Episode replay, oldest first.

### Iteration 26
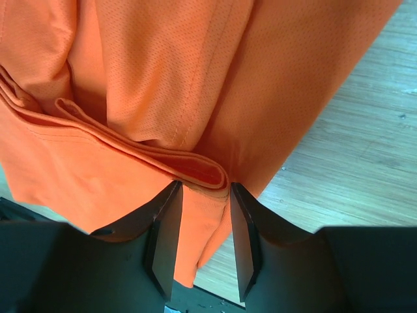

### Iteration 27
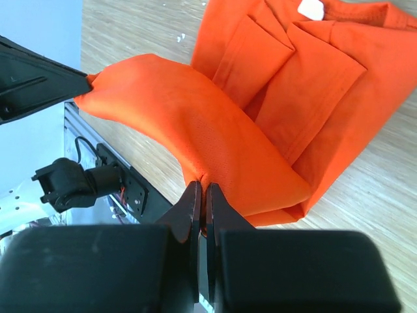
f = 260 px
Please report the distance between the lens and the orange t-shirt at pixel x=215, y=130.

16.8 cm.

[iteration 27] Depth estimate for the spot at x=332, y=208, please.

26.2 cm.

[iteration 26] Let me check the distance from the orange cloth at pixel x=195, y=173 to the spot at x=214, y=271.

15.9 cm.

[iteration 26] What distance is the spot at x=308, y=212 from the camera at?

15.8 cm.

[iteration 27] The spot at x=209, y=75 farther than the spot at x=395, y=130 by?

11.1 cm.

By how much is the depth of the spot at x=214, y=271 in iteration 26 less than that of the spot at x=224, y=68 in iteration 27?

4.1 cm.

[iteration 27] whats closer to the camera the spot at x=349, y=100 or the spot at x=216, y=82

The spot at x=349, y=100.

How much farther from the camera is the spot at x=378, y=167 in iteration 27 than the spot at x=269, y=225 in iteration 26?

14.6 cm.

